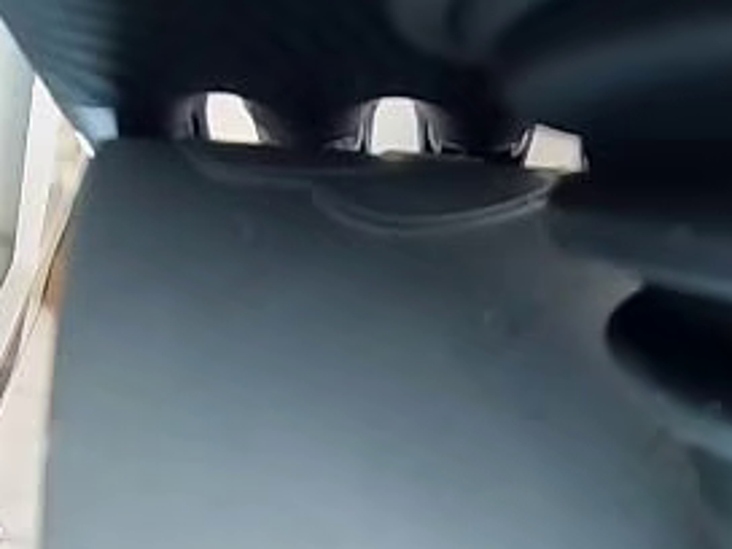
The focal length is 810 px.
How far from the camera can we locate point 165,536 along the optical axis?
0.251 ft

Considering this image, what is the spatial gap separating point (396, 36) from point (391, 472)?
0.04m

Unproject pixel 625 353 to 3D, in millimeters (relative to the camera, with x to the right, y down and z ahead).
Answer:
(22, 7, 67)

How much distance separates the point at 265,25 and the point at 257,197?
17 millimetres

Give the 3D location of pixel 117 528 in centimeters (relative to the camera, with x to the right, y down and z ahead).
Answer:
(-2.3, 2.4, 7.7)

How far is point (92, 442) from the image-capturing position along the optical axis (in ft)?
0.26

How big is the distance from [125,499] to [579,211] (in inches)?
1.92

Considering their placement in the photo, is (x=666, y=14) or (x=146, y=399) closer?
(x=666, y=14)

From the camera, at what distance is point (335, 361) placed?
8.3cm

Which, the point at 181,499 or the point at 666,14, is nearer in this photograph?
the point at 666,14

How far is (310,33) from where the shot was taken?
8.2cm

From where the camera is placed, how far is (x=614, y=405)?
76 millimetres

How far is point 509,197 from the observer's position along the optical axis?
0.292ft

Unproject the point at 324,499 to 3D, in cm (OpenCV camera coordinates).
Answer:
(-0.4, 2.2, 7.8)

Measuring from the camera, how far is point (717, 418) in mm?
56

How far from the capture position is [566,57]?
2.43 inches

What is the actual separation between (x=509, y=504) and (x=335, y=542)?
0.02m

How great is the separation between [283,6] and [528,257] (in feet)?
0.10

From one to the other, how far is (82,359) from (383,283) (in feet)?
0.10

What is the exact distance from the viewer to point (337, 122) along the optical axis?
0.322 ft
